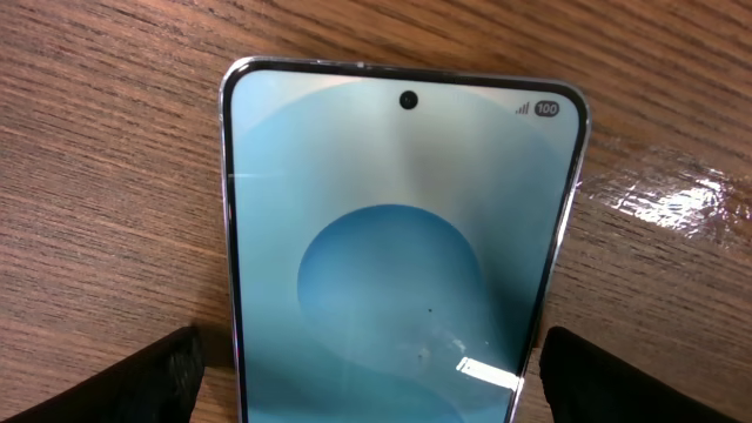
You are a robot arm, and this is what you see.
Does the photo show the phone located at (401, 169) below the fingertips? no
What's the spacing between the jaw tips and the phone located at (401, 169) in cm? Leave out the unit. 4.7
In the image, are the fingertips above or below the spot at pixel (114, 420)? above
